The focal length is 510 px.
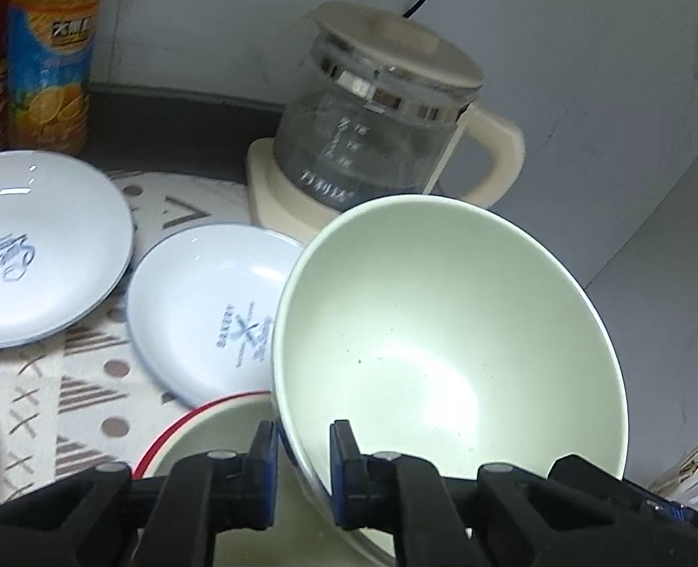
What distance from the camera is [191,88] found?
507 millimetres

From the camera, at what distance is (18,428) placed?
0.859ft

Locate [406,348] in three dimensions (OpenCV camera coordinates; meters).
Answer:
(0.025, 0.029, 0.223)

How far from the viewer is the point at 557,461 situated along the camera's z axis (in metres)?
0.184

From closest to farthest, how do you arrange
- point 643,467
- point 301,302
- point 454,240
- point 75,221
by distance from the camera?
point 301,302, point 454,240, point 75,221, point 643,467

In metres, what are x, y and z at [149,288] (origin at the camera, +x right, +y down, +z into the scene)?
(-0.144, 0.003, 0.349)

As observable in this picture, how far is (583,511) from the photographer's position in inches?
3.18

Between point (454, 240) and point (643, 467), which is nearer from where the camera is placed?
point (454, 240)

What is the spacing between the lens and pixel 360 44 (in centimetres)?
34.8

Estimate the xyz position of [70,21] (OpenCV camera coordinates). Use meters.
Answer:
(-0.220, -0.217, 0.328)

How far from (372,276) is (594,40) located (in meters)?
0.584

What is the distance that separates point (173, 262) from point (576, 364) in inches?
11.47

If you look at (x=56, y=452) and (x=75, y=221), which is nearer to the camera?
(x=56, y=452)

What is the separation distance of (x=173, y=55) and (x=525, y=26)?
0.411 m

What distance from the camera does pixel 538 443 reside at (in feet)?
0.675

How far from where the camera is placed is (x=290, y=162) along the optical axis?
434 mm

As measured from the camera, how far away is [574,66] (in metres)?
0.603

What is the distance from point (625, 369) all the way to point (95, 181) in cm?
102.7

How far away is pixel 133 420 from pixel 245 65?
1.257 ft

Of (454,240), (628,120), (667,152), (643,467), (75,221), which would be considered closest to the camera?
(454,240)

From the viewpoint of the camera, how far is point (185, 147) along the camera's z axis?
49.6cm

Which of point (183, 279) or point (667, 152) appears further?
point (667, 152)

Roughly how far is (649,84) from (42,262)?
82.4cm
